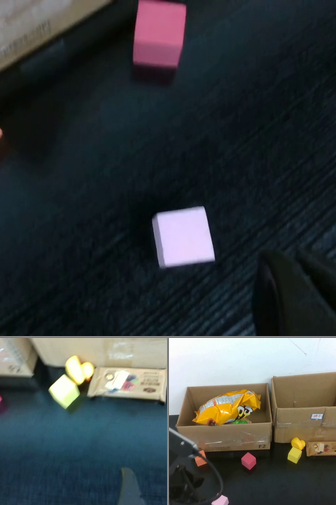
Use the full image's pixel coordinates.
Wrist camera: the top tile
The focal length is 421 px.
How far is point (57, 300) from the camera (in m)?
0.314
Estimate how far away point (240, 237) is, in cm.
32.8
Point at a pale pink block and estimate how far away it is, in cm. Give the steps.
Location: (183, 237)
Endpoints: (178, 209), (187, 265)
Size in the image = sqrt((187 - 178)^2 + (265 - 209)^2) = 57 px
Actual size ≈ 3.8 cm
Depth = focal length * actual size / size in the image = 421 * 3.8 / 57 = 28.1 cm
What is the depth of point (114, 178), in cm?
33.9
